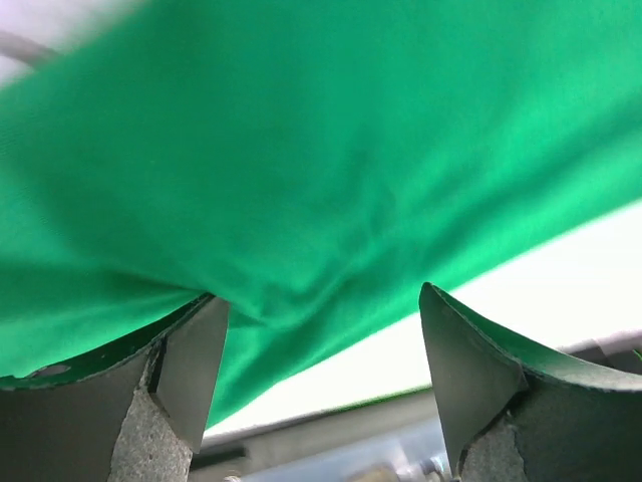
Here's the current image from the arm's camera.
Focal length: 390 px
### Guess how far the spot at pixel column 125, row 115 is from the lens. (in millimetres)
93

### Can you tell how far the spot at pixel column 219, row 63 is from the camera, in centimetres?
9.1

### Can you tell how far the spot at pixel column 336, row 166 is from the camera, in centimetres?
12.4

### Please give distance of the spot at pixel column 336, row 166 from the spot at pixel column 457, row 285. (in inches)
4.0

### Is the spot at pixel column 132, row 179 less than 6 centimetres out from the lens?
Nope.

